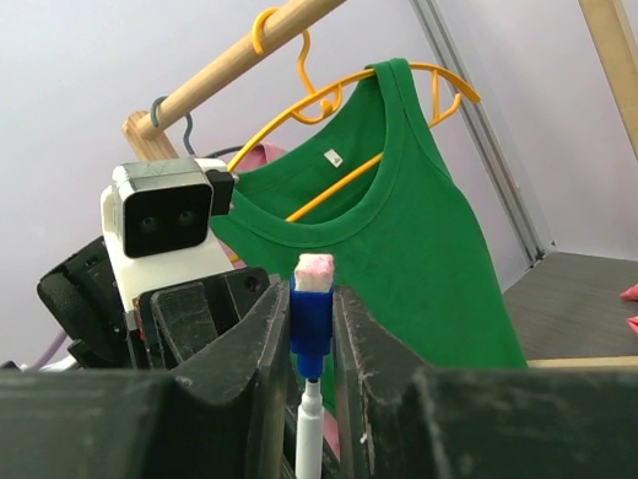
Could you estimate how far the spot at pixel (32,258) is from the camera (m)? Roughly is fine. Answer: The distance from the camera to the spot at pixel (32,258) is 0.68 m.
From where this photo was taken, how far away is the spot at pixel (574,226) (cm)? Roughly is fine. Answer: The range from the camera to the spot at pixel (574,226) is 89 cm.
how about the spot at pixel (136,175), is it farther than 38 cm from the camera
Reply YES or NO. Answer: NO
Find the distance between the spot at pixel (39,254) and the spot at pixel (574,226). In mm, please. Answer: The estimated distance from the spot at pixel (574,226) to the spot at pixel (39,254) is 898 mm.
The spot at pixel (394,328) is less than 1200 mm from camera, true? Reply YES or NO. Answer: YES
